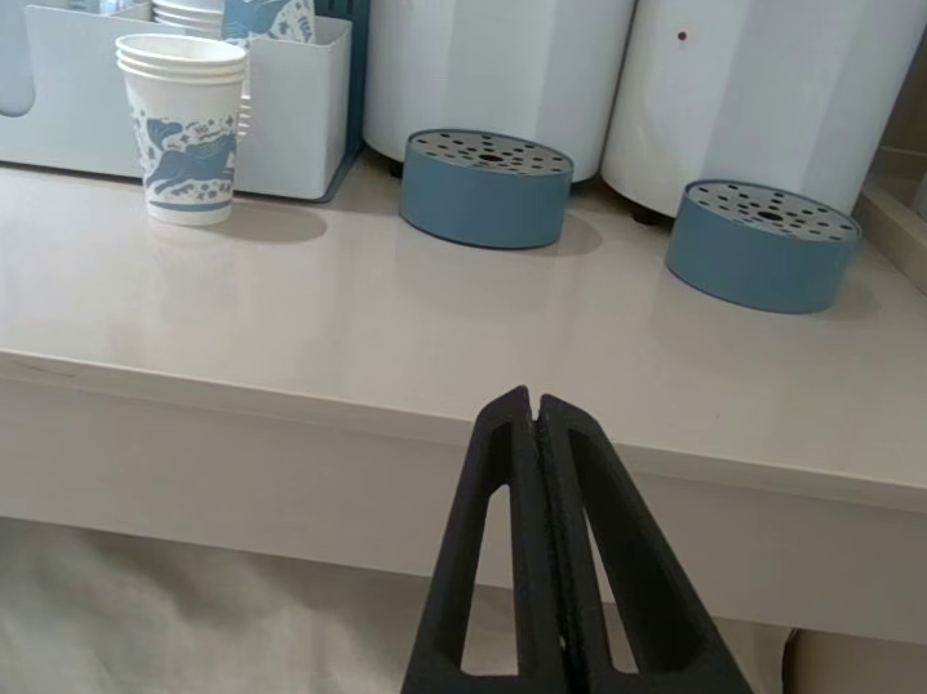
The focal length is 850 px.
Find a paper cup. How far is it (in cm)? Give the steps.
Position in the image: (182, 102)
Opposite edges: (170, 222), (183, 38)
Apparent size = sqrt((183 - 170)^2 + (222 - 38)^2) = 184 px
Physical size ≈ 10.8 cm
Distance = focal length * physical size / apparent size = 850 * 10.8 / 184 = 49.9 cm
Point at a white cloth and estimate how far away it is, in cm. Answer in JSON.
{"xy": [171, 674], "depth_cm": 65.7}
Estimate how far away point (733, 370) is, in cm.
46.1
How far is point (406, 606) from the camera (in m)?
0.658
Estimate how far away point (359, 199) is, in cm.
61.6
